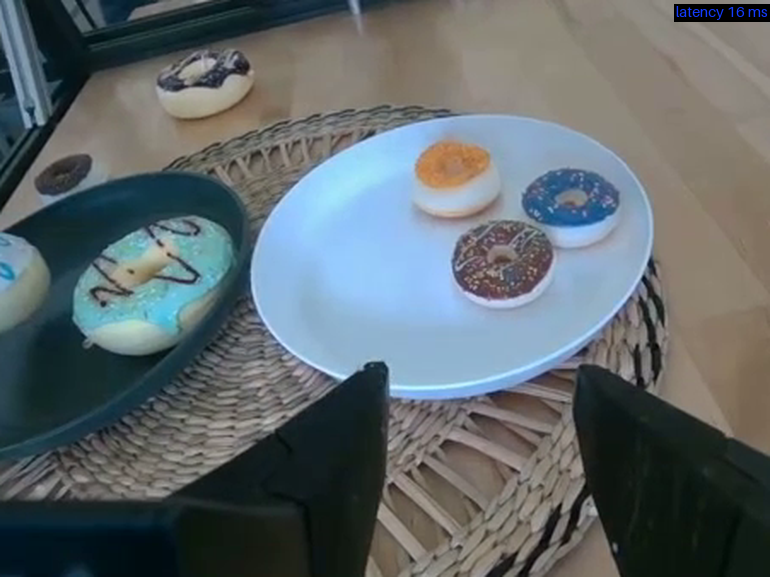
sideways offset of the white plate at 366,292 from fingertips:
4.6 cm left.
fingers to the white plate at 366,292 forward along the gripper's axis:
16.8 cm.
